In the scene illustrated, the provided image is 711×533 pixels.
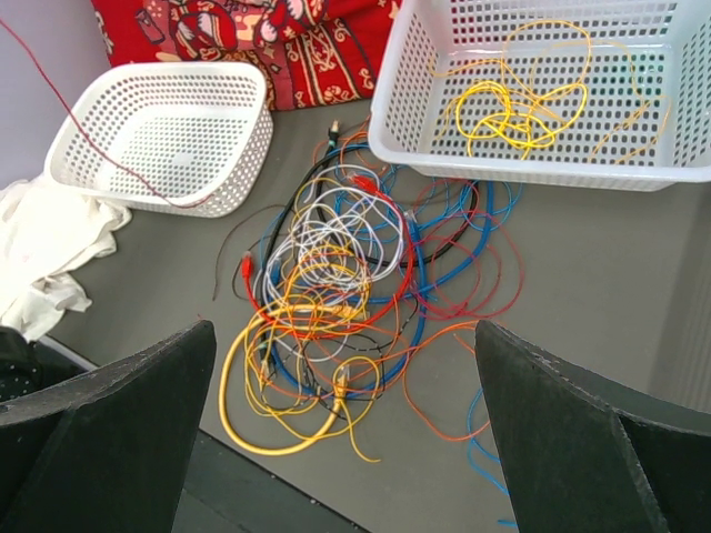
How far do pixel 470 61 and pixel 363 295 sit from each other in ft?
1.17

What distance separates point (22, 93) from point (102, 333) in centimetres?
42.9

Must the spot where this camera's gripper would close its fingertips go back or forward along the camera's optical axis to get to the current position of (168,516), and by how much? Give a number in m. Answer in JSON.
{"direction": "back", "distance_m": 0.038}

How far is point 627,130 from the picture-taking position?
0.50 m

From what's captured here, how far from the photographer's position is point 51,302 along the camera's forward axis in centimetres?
62.3

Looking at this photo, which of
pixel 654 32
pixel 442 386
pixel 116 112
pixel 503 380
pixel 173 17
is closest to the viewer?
pixel 503 380

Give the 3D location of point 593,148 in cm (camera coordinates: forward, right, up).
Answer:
(50.4, 27.9, 14.2)

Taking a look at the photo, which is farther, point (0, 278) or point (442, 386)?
point (0, 278)

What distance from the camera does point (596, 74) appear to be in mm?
527

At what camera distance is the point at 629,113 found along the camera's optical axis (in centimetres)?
50.3

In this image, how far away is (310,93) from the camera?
0.66 metres

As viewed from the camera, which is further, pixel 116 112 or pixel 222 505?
pixel 116 112

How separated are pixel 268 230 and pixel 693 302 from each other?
1.640 feet

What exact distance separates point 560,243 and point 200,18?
576mm

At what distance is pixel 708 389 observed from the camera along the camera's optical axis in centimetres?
39.7

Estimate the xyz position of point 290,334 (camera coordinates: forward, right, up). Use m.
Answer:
(0.534, -0.079, -0.079)

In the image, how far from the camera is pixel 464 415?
0.45 m

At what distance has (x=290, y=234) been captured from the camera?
58.7 cm

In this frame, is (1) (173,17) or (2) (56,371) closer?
(2) (56,371)

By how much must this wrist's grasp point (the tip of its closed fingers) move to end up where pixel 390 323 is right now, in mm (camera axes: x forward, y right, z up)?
(359, 45, -42)

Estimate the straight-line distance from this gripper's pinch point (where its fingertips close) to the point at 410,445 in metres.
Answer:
0.35

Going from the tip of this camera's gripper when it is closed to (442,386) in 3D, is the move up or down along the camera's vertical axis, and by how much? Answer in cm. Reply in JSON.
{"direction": "down", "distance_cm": 10.5}

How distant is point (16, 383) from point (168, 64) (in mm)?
504

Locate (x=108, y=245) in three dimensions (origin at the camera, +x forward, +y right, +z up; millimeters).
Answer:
(665, -380, 37)

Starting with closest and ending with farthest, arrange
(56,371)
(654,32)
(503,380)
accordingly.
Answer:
1. (503,380)
2. (654,32)
3. (56,371)

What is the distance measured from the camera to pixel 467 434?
1.446ft

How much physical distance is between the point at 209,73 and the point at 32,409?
2.278 ft
